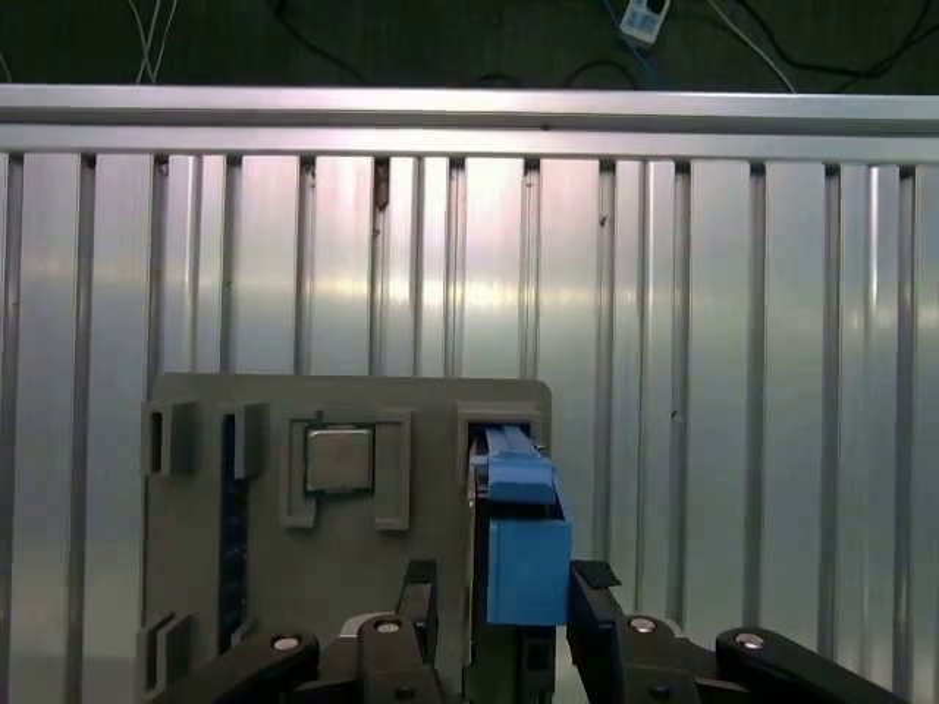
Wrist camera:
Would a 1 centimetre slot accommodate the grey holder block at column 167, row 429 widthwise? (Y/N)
N
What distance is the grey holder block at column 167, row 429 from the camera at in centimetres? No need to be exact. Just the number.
28
